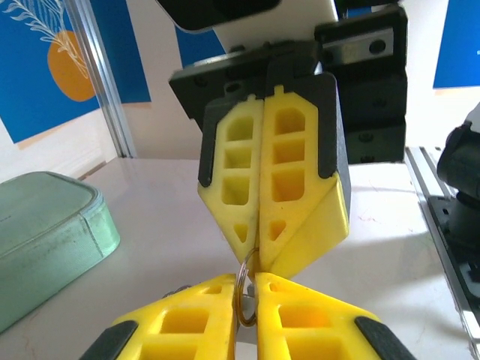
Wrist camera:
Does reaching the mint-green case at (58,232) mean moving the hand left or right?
left

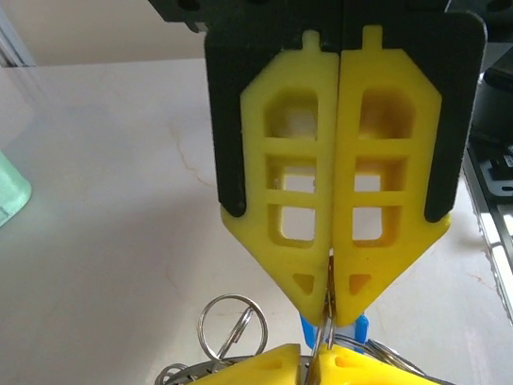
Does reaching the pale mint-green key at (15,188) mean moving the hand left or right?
left

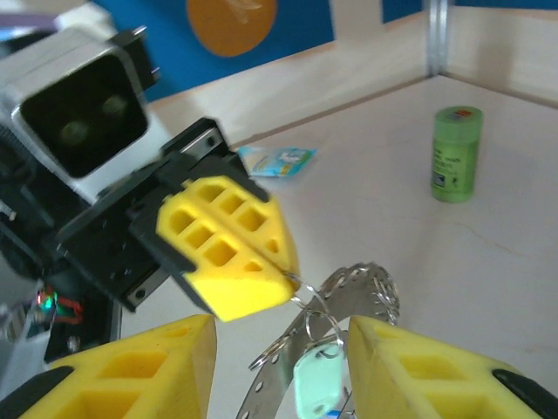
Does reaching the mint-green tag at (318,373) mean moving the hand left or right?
right

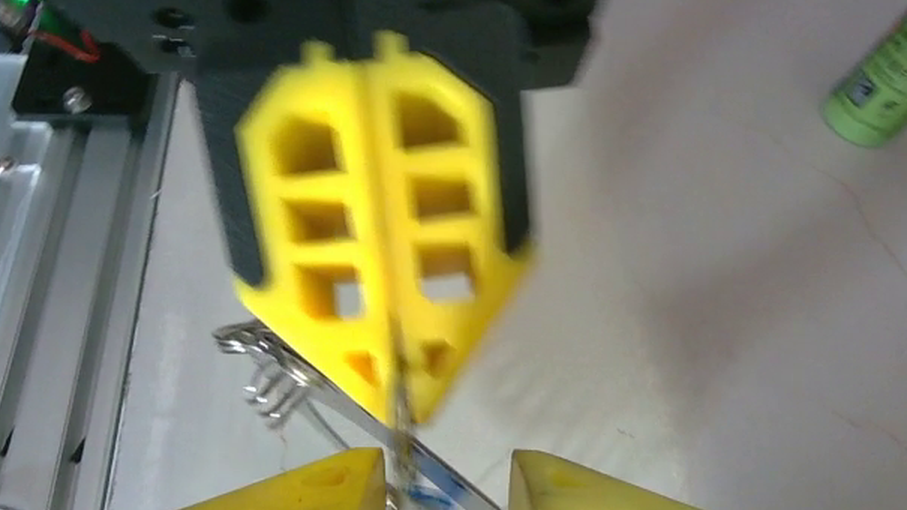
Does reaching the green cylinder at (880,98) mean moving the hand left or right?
right

